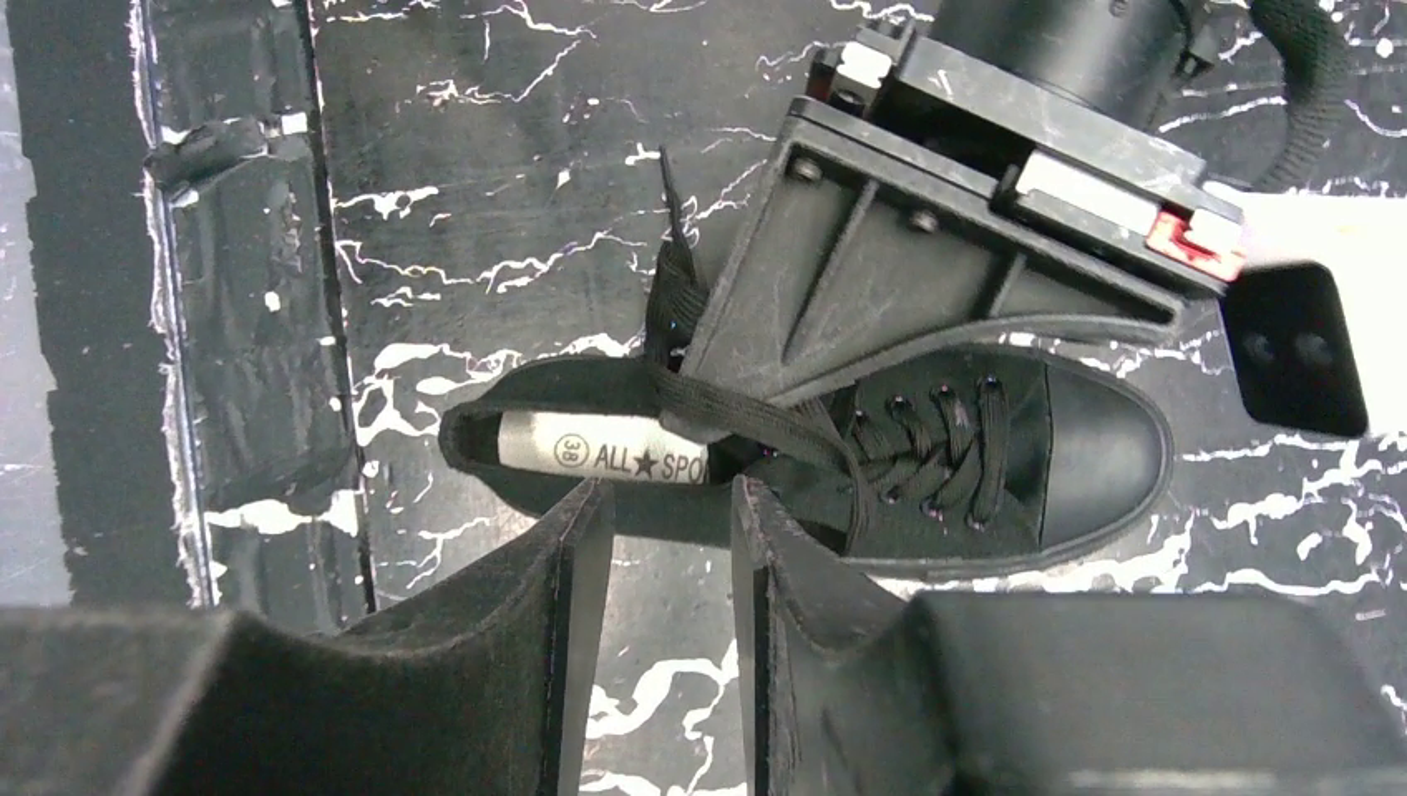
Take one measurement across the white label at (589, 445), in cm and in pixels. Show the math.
True size ≈ 6.8 cm
Opposite edges: (498, 440), (707, 453)
Size in pixels = sqrt((707 - 498)^2 + (453 - 440)^2) = 209 px
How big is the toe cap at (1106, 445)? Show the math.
True size ≈ 5.3 cm
Opposite edges: (1103, 530), (1109, 379)
Size in pixels = sqrt((1109 - 1103)^2 + (530 - 379)^2) = 151 px
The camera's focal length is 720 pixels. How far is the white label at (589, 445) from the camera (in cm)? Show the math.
Distance from the camera = focal length * true size / size in pixels = 720 * 6.8 / 209 = 23.4 cm
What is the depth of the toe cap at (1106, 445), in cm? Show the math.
Distance from the camera = focal length * true size / size in pixels = 720 * 5.3 / 151 = 25.3 cm
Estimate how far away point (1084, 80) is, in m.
0.151
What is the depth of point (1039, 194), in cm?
14.8
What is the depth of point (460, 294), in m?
0.294
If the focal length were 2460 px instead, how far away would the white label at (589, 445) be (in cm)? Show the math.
Distance from the camera = focal length * true size / size in pixels = 2460 * 6.8 / 209 = 80.0 cm
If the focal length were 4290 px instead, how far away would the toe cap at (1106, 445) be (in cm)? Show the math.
Distance from the camera = focal length * true size / size in pixels = 4290 * 5.3 / 151 = 150.6 cm
